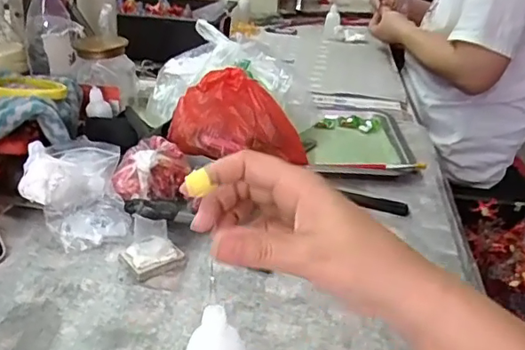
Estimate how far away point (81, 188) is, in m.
0.51
